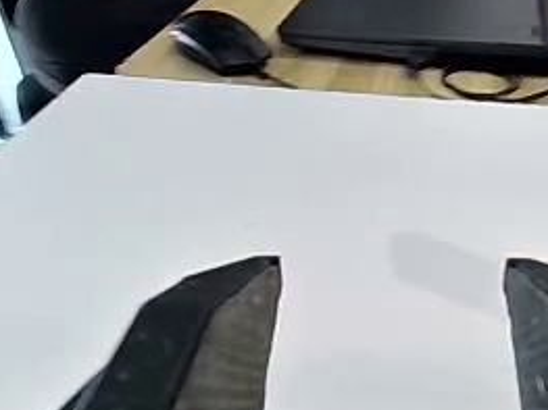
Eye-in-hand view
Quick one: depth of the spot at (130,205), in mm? Roughly 394 millimeters.
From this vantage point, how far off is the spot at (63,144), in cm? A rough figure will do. 46 centimeters from the camera.
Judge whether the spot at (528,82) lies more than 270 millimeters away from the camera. yep
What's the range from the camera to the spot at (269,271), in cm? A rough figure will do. Looks like 9 centimeters.
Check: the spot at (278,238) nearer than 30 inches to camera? yep
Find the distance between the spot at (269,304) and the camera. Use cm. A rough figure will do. The camera is 9 centimeters from the spot at (269,304).
